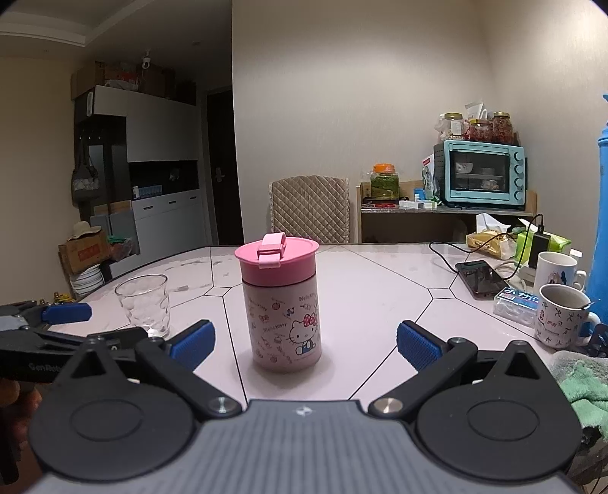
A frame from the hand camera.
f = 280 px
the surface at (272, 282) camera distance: 10.5in
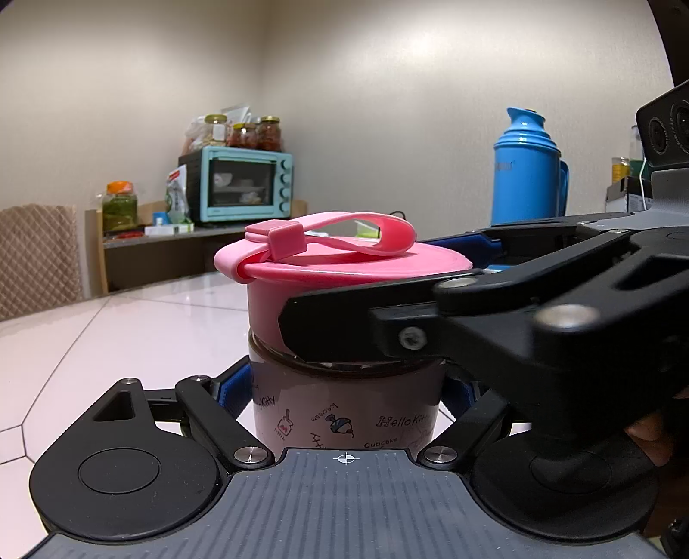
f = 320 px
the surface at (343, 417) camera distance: 3.5in
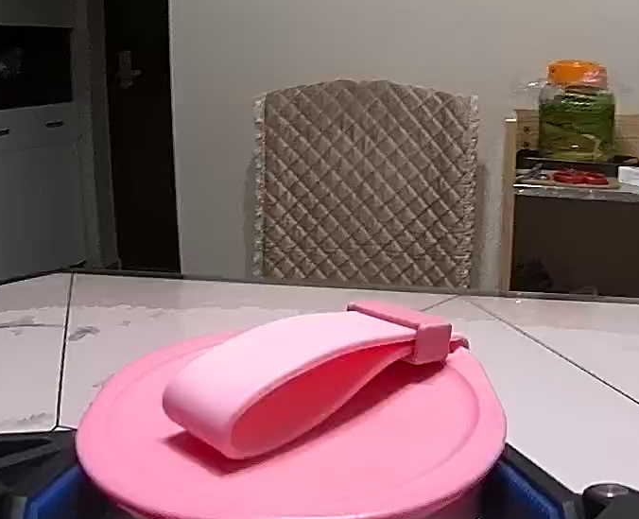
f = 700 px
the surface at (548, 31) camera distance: 49.3in
